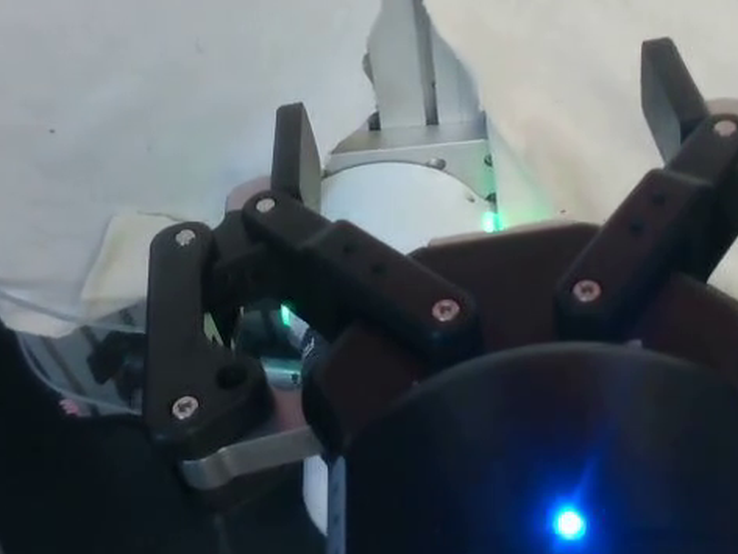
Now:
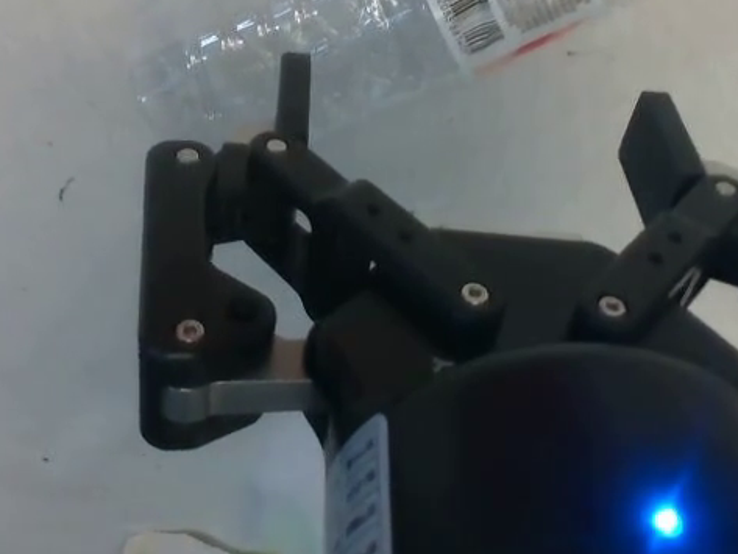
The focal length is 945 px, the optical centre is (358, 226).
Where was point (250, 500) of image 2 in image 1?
[224, 185]
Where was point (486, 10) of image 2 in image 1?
out of view
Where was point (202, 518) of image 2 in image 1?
[179, 202]
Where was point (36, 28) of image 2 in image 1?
out of view
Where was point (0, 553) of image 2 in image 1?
out of view
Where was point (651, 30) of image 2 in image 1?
out of view
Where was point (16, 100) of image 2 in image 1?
out of view
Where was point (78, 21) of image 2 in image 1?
out of view
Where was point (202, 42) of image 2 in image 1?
out of view
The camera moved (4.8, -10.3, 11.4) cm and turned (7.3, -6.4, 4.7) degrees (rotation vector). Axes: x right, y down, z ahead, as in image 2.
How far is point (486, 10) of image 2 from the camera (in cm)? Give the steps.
Same point in image 1: out of view, so can't triangulate
Depth by eye: about 29.0 cm
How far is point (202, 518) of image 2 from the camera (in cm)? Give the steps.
Same point in image 1: (179, 202)
Lens distortion: small
With the camera's turn undone = (179, 202) rotated by (-7.3, 6.4, -4.7) degrees = (289, 333)
Disparity in y = 333 - 518 = -185 px
Pixels from centre = 333 - 226 = 107 px
Depth = (focal length * move down - pixels from centre * move ahead) / disparity = (945 * (-10.3) - 107 * 11.4) / (-185) = (-9733.5 - 1219.8) / (-185) = -10953.3 / (-185) = 59.2 cm
